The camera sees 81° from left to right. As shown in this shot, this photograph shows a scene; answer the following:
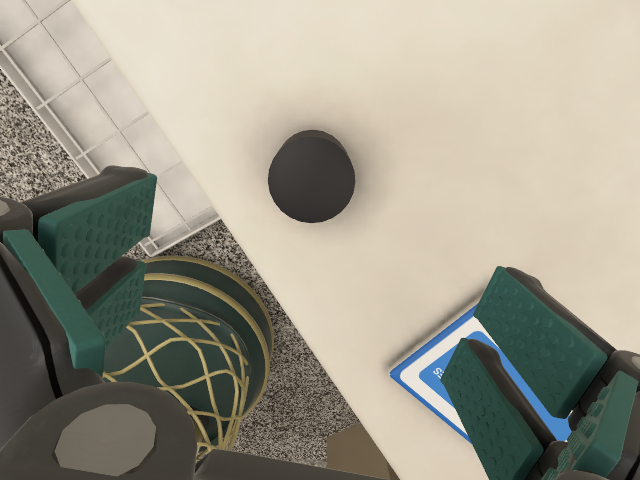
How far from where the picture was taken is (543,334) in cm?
9.9

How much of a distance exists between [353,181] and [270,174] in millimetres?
57

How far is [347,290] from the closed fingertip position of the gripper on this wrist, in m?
0.22

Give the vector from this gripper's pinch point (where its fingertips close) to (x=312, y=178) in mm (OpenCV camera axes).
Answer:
(-4, -58, 124)

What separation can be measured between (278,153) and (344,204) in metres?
0.06

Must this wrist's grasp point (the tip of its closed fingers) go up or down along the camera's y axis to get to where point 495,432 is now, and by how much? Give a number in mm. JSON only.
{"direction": "down", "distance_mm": 38}

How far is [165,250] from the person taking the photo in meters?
1.11

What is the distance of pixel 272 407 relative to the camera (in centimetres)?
133.3

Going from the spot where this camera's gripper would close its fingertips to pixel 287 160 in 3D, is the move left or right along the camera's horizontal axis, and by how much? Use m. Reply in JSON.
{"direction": "left", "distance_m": 0.020}

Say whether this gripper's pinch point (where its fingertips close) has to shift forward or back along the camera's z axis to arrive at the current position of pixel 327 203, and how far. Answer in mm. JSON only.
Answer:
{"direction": "forward", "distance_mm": 130}

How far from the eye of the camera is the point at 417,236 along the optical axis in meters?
0.33

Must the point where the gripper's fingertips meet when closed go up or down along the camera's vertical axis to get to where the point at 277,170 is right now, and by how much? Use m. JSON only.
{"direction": "up", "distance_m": 0.063}

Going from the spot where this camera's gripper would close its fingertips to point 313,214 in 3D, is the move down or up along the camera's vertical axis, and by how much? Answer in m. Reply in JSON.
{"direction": "up", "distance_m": 0.035}

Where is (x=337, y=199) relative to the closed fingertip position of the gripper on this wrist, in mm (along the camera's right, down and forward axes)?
(14, -45, 129)

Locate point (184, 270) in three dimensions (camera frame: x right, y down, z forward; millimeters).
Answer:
(-371, 84, 1024)

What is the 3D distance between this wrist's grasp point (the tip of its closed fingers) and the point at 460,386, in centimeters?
6.0

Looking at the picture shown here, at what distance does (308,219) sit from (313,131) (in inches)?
2.65

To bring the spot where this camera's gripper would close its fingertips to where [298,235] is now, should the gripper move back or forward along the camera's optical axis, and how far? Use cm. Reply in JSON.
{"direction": "forward", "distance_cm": 19.6}

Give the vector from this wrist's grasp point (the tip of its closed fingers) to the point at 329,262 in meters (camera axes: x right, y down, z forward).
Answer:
(0.010, 0.003, 0.205)

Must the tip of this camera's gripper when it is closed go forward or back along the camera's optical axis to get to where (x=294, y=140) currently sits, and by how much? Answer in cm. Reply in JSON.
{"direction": "forward", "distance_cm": 11.8}
